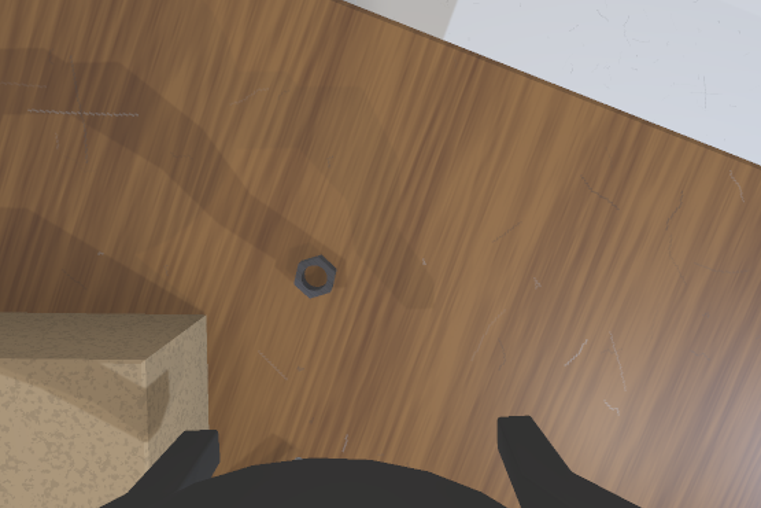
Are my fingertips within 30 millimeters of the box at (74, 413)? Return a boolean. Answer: false
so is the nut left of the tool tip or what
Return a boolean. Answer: true
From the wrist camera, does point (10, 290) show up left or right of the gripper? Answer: To reach point (10, 290), the hand has to go left.
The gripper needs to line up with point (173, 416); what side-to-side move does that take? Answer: In the left-right direction, point (173, 416) is displaced from the claw by 58 millimeters left.
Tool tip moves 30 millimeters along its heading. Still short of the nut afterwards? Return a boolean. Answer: true
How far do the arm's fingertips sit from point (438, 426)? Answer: Right now, point (438, 426) is 59 millimeters from the gripper tips.
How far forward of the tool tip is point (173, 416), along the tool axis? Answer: The forward distance from the fingertips along the approach axis to point (173, 416) is 19 millimeters.
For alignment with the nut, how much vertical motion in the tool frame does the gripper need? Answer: The gripper's vertical error to the nut, expressed in its own frame, is 33 millimeters up.
